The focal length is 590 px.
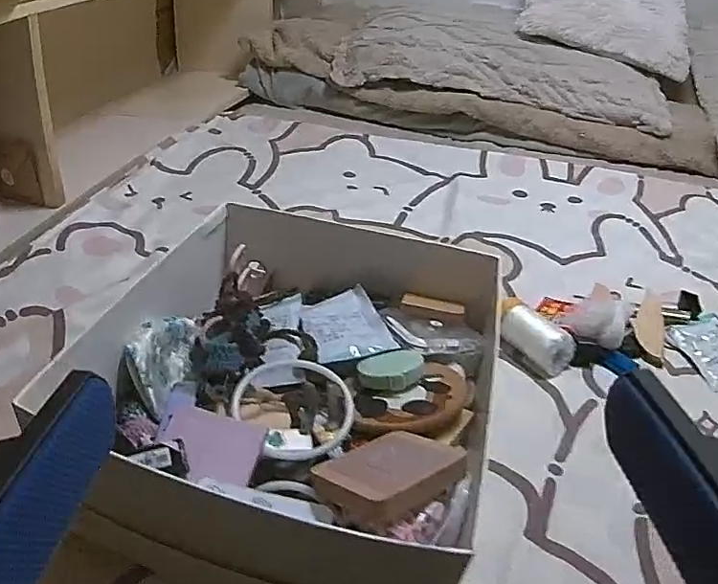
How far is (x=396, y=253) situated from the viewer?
51.7 cm

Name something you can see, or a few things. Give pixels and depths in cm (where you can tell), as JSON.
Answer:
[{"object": "white box", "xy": [264, 537], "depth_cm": 27.3}, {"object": "white ring", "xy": [288, 402]}, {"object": "tan block", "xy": [389, 478], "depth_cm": 31.3}, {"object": "green round tin", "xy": [389, 371], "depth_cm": 41.6}]

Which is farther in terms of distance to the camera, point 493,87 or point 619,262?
point 493,87

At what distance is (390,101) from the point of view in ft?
3.405

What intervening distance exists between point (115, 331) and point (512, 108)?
33.35 inches

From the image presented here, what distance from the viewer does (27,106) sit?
23.21 inches

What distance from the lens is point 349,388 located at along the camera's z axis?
1.410ft

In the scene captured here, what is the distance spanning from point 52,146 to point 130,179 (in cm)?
14.2

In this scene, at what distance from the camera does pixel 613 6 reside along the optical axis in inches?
40.27

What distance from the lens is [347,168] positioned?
0.902 meters

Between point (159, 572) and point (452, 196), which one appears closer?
point (159, 572)

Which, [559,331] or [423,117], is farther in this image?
[423,117]

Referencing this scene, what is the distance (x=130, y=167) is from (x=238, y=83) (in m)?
0.447

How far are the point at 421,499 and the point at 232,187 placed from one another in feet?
2.007

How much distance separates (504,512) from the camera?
0.399 metres

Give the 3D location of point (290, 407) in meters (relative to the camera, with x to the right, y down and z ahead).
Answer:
(-0.047, 0.082, 0.407)

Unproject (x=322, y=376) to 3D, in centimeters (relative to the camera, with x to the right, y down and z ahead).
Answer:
(-2.6, 6.1, 42.0)

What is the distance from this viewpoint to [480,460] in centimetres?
32.9
